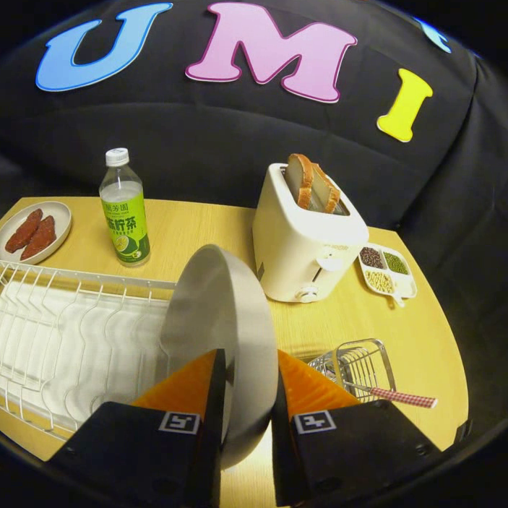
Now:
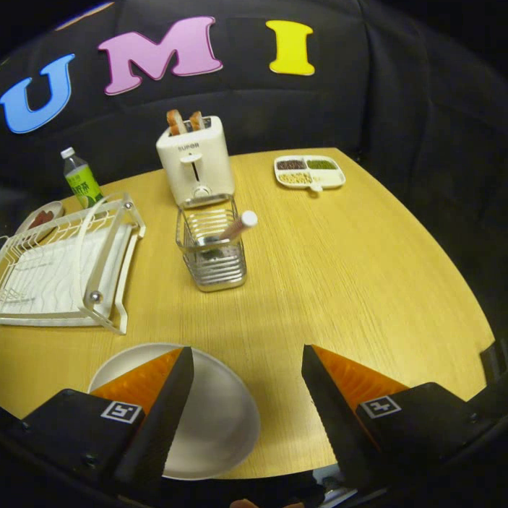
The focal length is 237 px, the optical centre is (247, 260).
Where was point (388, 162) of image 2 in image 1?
[422, 247]
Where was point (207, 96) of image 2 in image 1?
[303, 130]
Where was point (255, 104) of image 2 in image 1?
[344, 159]
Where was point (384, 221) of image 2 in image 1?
[436, 342]
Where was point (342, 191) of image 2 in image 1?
[411, 302]
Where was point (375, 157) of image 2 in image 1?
[411, 237]
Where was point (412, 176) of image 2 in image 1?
[439, 267]
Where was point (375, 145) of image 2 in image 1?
[417, 226]
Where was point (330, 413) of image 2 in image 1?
on the gripper
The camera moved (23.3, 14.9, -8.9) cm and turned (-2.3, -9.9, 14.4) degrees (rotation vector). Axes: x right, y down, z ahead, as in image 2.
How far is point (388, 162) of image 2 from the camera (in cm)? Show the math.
Match in image 1: (422, 247)
Lens distortion: too large to triangulate
Depth by eye ≈ 70.1 cm
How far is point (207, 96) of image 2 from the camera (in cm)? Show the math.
Match in image 1: (303, 130)
Lens distortion: too large to triangulate
Depth by eye ≈ 52.0 cm
